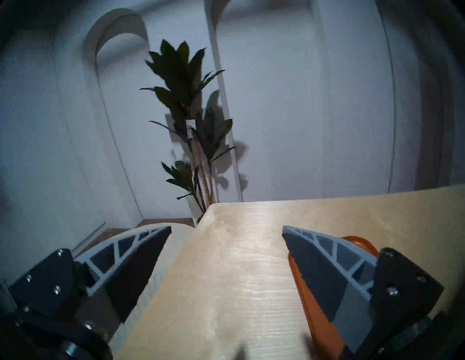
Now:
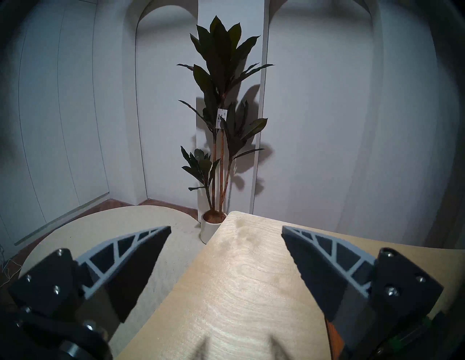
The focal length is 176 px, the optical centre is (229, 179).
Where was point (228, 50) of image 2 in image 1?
[182, 66]
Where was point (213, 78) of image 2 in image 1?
[175, 94]
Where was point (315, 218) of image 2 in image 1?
[301, 197]
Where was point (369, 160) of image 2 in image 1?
[334, 132]
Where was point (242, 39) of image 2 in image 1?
[191, 54]
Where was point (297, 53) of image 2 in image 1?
[246, 52]
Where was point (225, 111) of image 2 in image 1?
[193, 121]
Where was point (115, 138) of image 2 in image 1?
[98, 170]
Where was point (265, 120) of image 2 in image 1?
[231, 120]
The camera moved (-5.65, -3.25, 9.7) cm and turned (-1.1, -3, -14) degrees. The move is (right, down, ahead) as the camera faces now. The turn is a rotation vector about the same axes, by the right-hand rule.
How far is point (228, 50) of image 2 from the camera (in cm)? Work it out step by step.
Match in image 1: (182, 66)
Lens distortion: too large to triangulate
Depth by eye: about 91.4 cm
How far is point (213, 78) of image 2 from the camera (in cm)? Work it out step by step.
Match in image 1: (175, 94)
Lens distortion: small
Without the rotation = (175, 94) rotated by (1.1, 3, 14) degrees = (207, 81)
Disparity in x = 207 - 213 = -6 px, too small to triangulate
Depth by eye: about 100.1 cm
